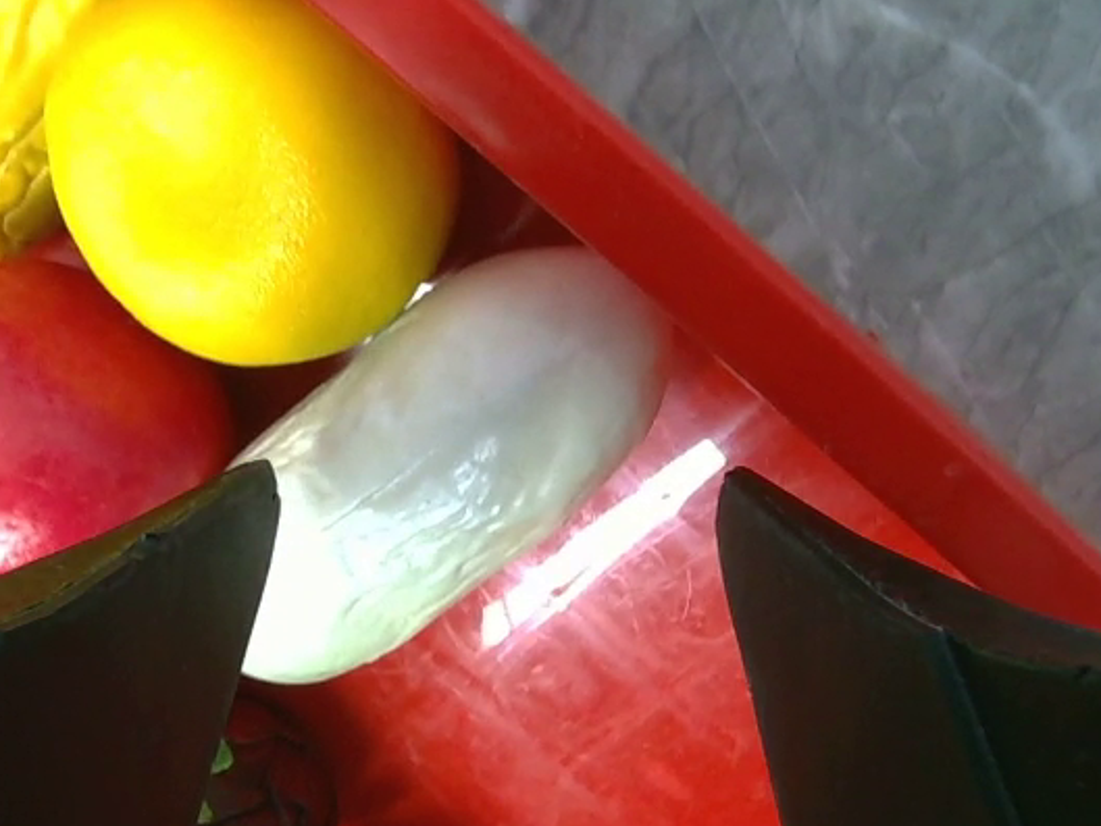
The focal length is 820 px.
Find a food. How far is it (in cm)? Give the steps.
Location: (257, 184)
Opposite edges: (77, 29), (394, 314)
Apparent size = sqrt((394 - 77)**2 + (314 - 29)**2) = 426 px
Real size ~ 7.1 cm
Depth = focal length * real size / apparent size = 820 * 7.1 / 426 = 13.7 cm
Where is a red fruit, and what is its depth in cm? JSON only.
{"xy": [15, 421], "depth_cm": 15.3}
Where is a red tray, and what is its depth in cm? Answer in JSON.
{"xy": [556, 739], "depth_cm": 22.9}
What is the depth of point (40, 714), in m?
0.079
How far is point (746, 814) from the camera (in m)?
0.223
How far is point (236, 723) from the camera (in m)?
0.225
